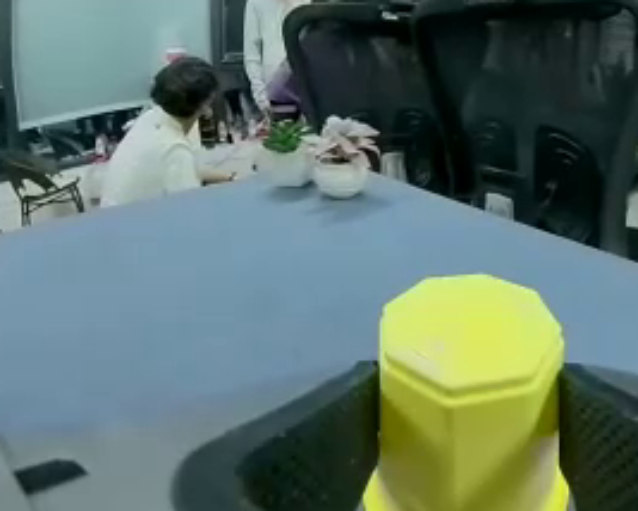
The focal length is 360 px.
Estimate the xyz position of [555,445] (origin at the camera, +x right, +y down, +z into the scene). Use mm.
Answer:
(62, 59, 85)

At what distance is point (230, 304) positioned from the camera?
27.0 cm

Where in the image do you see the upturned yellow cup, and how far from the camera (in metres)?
[469,411], 0.079 metres

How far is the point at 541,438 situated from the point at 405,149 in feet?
3.22

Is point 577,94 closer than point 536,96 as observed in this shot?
Yes

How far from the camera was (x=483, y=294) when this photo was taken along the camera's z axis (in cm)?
9.3

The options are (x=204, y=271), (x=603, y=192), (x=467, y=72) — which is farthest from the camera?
(x=467, y=72)

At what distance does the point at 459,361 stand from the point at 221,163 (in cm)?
311.2

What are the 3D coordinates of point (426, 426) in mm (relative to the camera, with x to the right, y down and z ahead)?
(24, 44, 87)

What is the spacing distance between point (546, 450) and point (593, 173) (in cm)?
60.5

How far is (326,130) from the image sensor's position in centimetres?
43.2

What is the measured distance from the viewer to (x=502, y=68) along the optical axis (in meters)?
0.53

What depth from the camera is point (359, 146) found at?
420 millimetres

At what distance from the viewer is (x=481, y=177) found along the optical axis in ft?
2.08

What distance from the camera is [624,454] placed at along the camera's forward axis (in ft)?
0.18

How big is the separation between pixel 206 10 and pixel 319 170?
3.26 metres

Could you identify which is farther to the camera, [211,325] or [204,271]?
[204,271]

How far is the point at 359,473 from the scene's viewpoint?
0.312 feet
